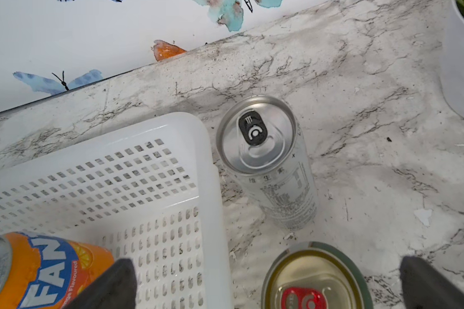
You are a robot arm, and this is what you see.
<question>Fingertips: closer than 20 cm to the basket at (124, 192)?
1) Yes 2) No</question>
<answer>2</answer>
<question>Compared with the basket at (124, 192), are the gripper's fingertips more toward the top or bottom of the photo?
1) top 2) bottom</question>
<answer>2</answer>
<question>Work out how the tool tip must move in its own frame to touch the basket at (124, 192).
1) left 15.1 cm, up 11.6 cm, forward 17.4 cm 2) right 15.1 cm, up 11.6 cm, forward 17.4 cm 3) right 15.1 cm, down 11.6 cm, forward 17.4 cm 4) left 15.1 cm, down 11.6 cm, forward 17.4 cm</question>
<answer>4</answer>
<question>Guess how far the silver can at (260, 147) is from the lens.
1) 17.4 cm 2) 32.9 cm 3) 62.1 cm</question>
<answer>1</answer>
